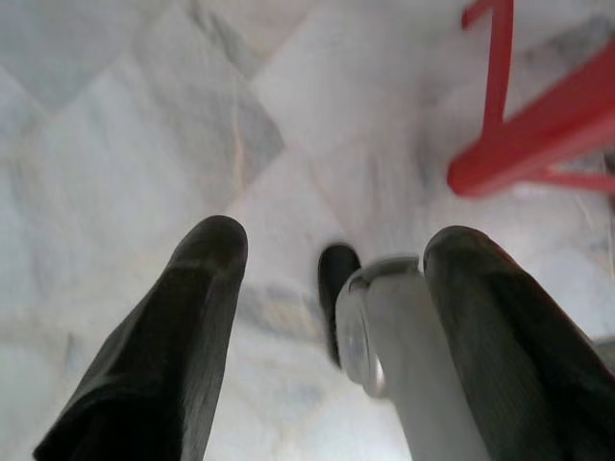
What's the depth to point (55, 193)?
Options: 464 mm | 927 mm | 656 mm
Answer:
656 mm
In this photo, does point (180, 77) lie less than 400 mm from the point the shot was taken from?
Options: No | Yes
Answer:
No
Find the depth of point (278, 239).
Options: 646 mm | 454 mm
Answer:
646 mm
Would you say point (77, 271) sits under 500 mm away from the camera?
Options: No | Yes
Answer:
No
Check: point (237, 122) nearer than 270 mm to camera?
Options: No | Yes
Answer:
No
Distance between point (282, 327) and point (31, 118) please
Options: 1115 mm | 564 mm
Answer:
564 mm
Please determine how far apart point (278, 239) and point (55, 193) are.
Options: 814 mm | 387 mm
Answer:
387 mm
